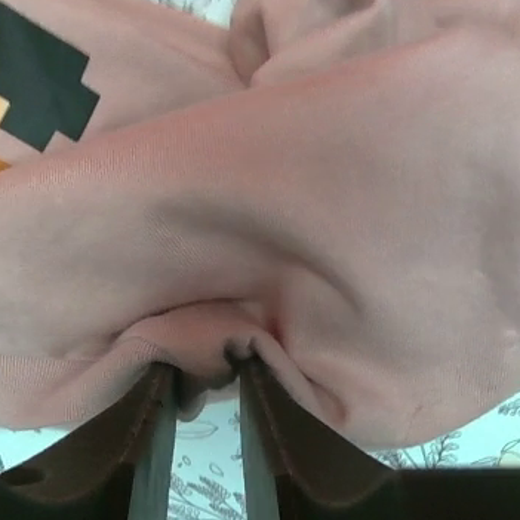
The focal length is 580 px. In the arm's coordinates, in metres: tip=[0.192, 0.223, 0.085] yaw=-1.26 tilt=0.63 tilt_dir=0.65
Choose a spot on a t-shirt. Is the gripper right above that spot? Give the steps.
T-shirt: at (331, 230)
Going straight down, the gripper lands at: (206, 370)
Error right in the image ~ 0.029 m
Error up in the image ~ 0.037 m
Image right, in the arm's axes = (cos(yaw), sin(yaw)) = (cos(-1.26), sin(-1.26)) = (0.306, -0.952)
Image up, in the arm's axes = (-sin(yaw), cos(yaw)) = (0.952, 0.306)
Move = error right * image right + error up * image up = 0.029 * (0.306, -0.952) + 0.037 * (0.952, 0.306) = (0.044, -0.016) m
Goal = tip + move = (0.192, 0.223) + (0.044, -0.016) = (0.236, 0.207) m
Length of the move = sqrt(0.044**2 + (-0.016)**2) = 0.047 m
Lined up (within 0.02 m)? 0.047 >= 0.02, so no
